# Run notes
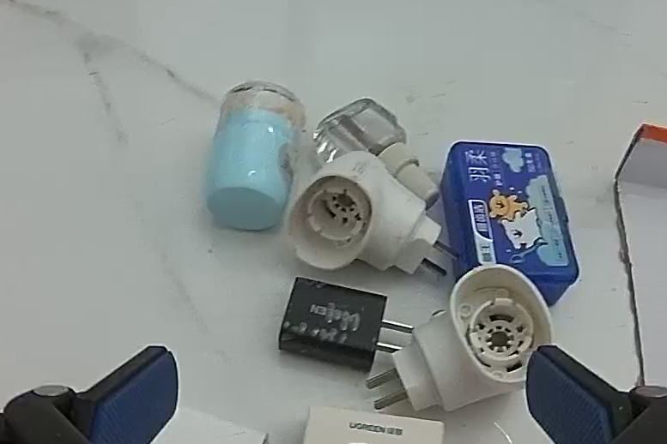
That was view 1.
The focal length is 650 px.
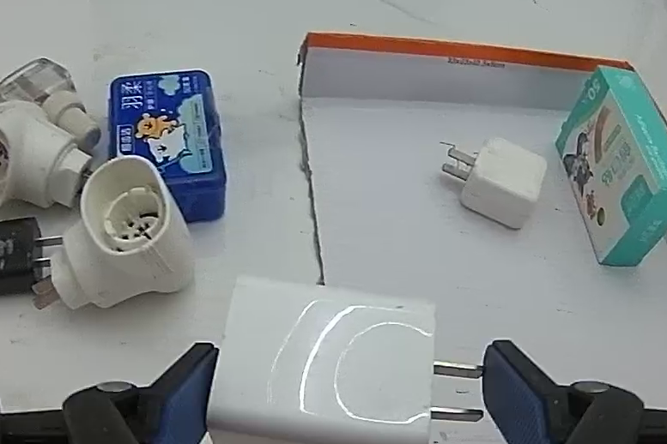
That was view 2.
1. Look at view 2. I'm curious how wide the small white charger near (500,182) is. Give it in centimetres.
5.5
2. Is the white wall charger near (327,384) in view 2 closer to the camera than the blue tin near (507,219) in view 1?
Yes
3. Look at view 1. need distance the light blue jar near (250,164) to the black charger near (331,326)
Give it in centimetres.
8.8
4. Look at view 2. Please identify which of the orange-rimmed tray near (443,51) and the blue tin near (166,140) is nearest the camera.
blue tin
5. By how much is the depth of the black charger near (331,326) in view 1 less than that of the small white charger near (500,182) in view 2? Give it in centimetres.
5.4
